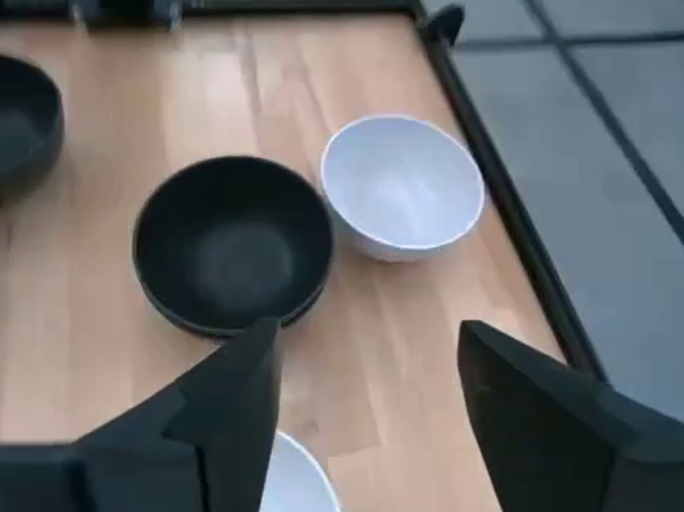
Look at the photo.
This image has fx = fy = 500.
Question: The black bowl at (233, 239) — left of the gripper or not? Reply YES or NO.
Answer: YES

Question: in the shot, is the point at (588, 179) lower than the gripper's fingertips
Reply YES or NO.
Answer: NO

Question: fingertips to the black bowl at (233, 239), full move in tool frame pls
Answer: left: 93 mm; down: 81 mm; forward: 324 mm

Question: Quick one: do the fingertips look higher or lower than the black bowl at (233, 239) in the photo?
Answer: lower

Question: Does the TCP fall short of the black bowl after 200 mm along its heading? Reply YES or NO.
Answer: YES

